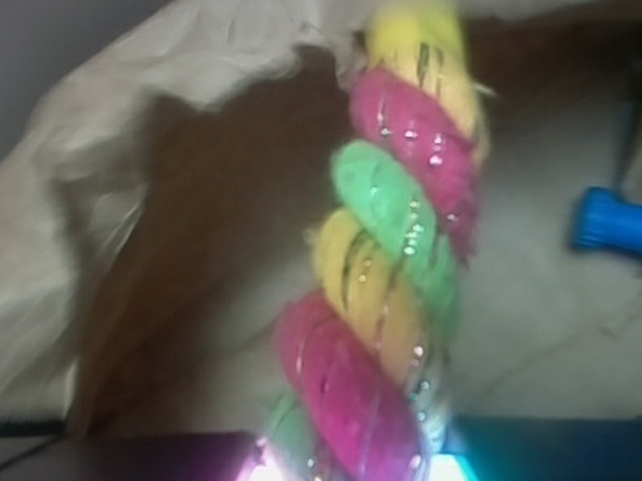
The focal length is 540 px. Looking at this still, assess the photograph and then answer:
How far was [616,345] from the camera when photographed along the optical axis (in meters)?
0.163

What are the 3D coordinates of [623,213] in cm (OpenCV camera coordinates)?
(8.6, -0.8, 14.9)

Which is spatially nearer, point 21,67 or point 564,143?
point 564,143

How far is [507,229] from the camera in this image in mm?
172

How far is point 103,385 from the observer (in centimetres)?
18.0

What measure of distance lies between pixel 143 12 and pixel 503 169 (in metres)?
0.143

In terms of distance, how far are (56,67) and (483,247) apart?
17.2cm

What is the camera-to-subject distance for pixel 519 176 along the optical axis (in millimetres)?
173

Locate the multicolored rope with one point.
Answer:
[384, 286]

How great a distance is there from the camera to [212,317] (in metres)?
0.180

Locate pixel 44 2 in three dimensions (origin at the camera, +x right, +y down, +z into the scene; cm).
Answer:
(-10.9, -9.4, 21.1)

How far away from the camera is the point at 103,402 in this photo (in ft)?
0.595

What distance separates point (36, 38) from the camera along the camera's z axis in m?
0.209

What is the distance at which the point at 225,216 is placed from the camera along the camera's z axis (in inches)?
6.57

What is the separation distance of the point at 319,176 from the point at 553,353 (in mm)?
93

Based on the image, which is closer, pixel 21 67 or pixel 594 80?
pixel 594 80

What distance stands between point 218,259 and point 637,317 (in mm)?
135

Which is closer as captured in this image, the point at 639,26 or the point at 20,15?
the point at 639,26
